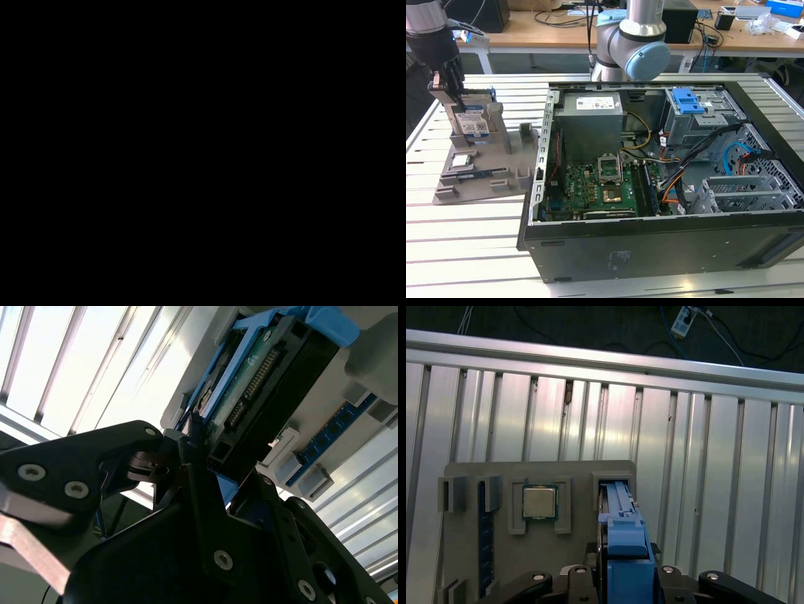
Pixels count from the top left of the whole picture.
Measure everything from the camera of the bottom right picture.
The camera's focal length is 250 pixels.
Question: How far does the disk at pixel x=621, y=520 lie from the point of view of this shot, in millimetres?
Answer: 137 mm

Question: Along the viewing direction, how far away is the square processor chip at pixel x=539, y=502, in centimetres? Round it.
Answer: 25 cm

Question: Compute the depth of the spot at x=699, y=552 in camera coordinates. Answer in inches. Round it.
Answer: 11 in

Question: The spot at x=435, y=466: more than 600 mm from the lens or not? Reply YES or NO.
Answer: NO

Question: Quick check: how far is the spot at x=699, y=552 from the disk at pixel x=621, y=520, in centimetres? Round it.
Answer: 19 cm

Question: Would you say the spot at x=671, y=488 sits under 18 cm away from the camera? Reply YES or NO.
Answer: NO

